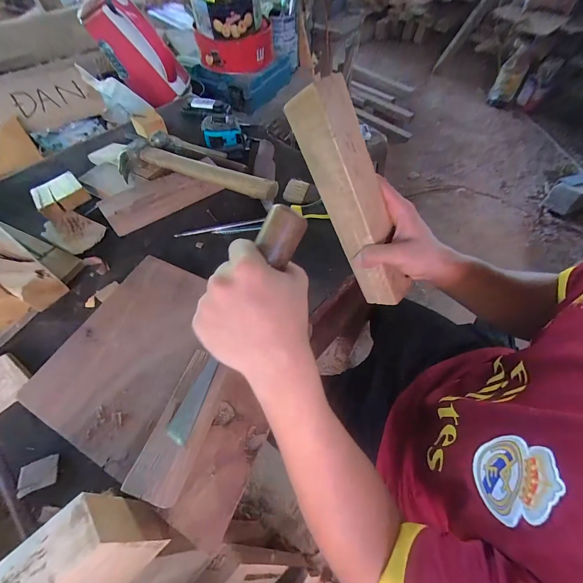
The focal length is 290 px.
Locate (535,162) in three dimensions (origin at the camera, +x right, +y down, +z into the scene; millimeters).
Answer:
(1759, -935, 2109)

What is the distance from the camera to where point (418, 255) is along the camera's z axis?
0.313 metres

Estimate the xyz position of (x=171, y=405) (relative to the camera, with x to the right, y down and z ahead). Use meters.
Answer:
(-0.115, 0.109, 0.280)

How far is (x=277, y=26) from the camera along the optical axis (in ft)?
2.633

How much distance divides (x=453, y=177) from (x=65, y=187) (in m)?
1.981

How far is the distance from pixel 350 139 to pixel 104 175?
43.4 cm

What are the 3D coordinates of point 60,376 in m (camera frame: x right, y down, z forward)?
(-0.251, 0.092, 0.317)

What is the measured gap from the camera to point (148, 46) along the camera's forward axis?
625 mm

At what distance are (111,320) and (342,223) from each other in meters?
0.300

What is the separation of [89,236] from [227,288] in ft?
1.149

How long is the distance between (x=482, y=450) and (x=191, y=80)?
1.002 metres

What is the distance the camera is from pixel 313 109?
26.8 cm

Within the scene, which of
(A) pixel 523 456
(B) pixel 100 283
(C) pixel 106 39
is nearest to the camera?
(A) pixel 523 456

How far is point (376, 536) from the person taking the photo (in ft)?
0.771

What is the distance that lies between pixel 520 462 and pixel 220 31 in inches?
36.26

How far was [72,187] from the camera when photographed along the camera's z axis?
0.460 metres

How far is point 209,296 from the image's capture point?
204 mm

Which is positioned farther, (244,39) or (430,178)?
(430,178)

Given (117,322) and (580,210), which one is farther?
(580,210)

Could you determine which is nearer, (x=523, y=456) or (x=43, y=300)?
(x=523, y=456)

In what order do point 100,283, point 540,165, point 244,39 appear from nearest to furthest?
1. point 100,283
2. point 244,39
3. point 540,165

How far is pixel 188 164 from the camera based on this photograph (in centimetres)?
45.7

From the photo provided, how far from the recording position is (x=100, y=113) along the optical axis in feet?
2.157
